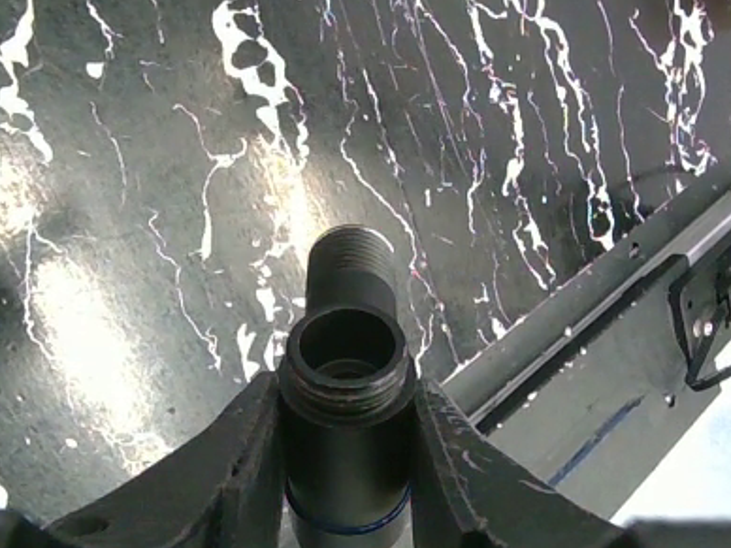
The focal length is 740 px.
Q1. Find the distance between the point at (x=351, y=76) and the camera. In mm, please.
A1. roughly 324 mm

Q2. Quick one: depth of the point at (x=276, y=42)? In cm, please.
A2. roughly 30.0 cm

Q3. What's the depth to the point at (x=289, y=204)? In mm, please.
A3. roughly 310 mm

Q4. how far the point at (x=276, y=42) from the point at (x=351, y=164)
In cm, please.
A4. roughly 6.1 cm

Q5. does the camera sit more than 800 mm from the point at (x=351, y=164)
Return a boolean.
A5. false

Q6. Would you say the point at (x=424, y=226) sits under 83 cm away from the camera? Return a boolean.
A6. true

